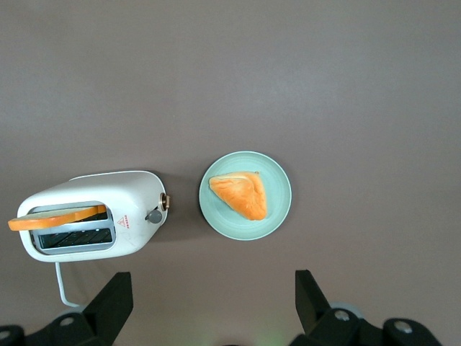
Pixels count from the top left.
Q1. does the toaster button at (153, 215) fall within 10 cm of gripper tips
A1. nope

